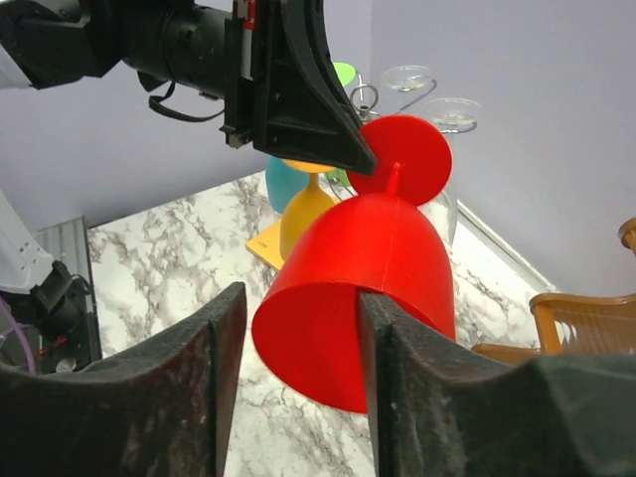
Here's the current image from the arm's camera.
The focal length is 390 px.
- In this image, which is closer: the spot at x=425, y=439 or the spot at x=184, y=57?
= spot at x=425, y=439
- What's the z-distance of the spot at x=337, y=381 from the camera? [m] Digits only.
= 0.165
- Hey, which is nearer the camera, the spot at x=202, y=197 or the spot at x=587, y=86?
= spot at x=587, y=86
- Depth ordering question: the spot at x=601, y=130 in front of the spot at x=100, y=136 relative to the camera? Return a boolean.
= true
